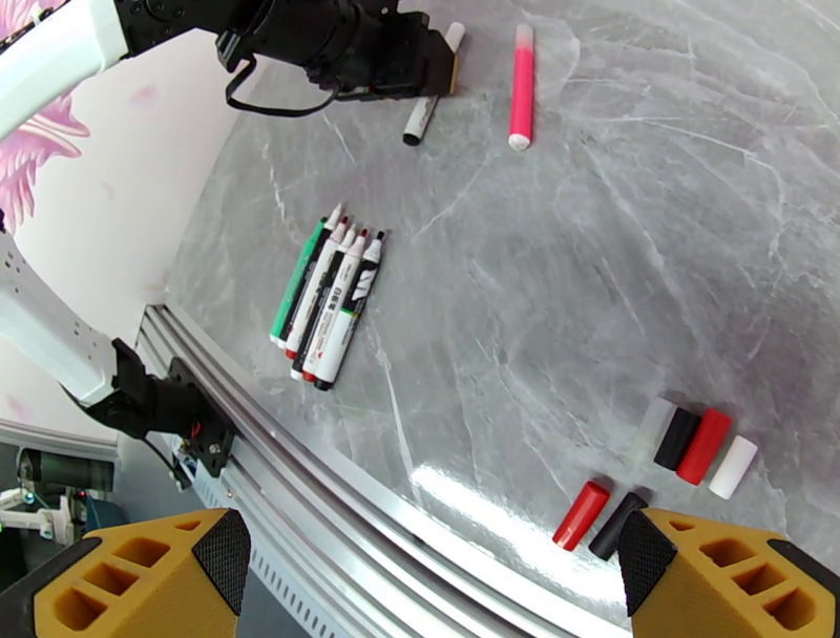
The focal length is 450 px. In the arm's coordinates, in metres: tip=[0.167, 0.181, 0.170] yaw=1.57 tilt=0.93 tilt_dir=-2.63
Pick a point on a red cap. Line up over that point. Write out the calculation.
Red cap: pixel (715, 424)
Where the gripper would land: (595, 483)
Offset right in the image: about 0.068 m
Offset up in the image: about 0.024 m
Image right, in the arm's axes = (cos(yaw), sin(yaw)) = (cos(1.57), sin(1.57)) = (0.001, 1.000)
Image up, in the arm's axes = (-sin(yaw), cos(yaw)) = (-1.000, 0.001)
Move = offset right * image right + offset up * image up = 0.068 * (0.001, 1.000) + 0.024 * (-1.000, 0.001) = (-0.024, 0.068) m
Goal = tip + move = (0.167, 0.181) + (-0.024, 0.068) = (0.143, 0.249) m
Distance to move = sqrt((-0.024)^2 + 0.068^2) = 0.072 m
Lined up before moving (within 0.02 m)? 0.072 >= 0.02, so no
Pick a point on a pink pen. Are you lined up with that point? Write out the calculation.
Pink pen: pixel (520, 137)
Where the gripper would land: (595, 483)
Offset right in the image: about -0.024 m
Offset up in the image: about 0.227 m
Image right, in the arm's axes = (cos(yaw), sin(yaw)) = (cos(1.57), sin(1.57)) = (0.001, 1.000)
Image up, in the arm's axes = (-sin(yaw), cos(yaw)) = (-1.000, 0.001)
Move = offset right * image right + offset up * image up = -0.024 * (0.001, 1.000) + 0.227 * (-1.000, 0.001) = (-0.227, -0.024) m
Goal = tip + move = (0.167, 0.181) + (-0.227, -0.024) = (-0.060, 0.157) m
Distance to move = sqrt((-0.227)^2 + (-0.024)^2) = 0.228 m
Lined up (within 0.02 m)? 0.228 >= 0.02, so no
